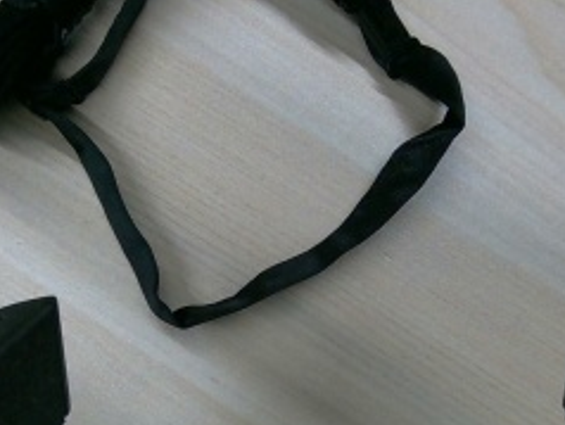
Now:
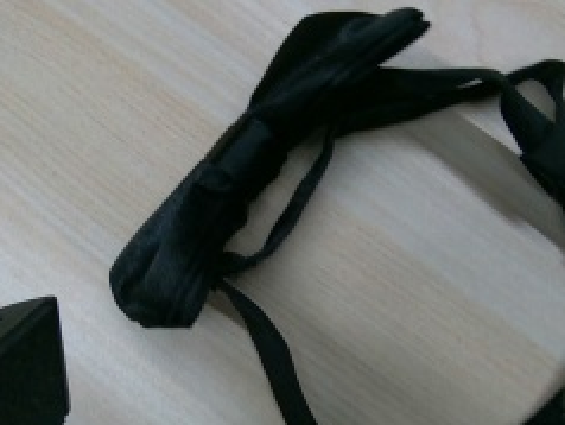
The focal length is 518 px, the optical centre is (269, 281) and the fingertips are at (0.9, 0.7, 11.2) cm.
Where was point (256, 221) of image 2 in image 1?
[75, 52]
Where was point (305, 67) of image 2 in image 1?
out of view
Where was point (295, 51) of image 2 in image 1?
out of view
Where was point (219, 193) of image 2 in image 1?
[25, 11]
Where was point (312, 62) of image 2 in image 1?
out of view
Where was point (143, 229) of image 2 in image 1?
out of view
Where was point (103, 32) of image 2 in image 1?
out of view
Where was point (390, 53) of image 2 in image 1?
out of view
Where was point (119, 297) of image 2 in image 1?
out of view
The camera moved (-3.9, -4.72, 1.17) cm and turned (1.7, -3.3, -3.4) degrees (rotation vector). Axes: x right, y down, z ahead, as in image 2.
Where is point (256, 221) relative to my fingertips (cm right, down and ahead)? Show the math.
Match in image 1: (75, 52)
Lens distortion: small
Without the rotation = (75, 52) rotated by (-1.7, 3.3, 3.4) degrees = (123, 64)
Parallax in y = 64 - 221 = -157 px
Pixels from centre = 64 - 281 = -217 px
Depth = (focal length * move down - pixels from centre * move ahead) / parallax = (518 * (-4.72) - (-217) * 1.17) / (-157) = (-2444.96 - (-253.89)) / (-157) = -2191.07 / (-157) = 14.0 cm
Right of the camera = (x - centre x) * depth / focal length = (256 - 269) * 14.0 / 518 = -0.4 cm
Down from the camera = (y - centre y) * depth / focal length = (221 - 281) * 14.0 / 518 = -1.6 cm
Offset = (right, down, depth) - fingertips = (-0.4, -1.6, 14.0) - (0.9, 0.7, 11.2) = (-1.3, -2.3, 2.8) cm
Between the fingers? no
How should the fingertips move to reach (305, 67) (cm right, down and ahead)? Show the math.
Match in image 1: out of view, so can't triangulate
Depth ~ 13.2 cm
Right of the camera = (x - centre x) * depth / focal length = (305 - 269) * 13.2 / 518 = 0.9 cm
Down from the camera = (y - centre y) * depth / focal length = (67 - 281) * 13.2 / 518 = -5.5 cm
Offset = (right, down, depth) - fingertips = (0.9, -5.5, 13.2) - (0.9, 0.7, 11.2) = (0.0, -6.2, 2.0) cm
Between the fingers? no
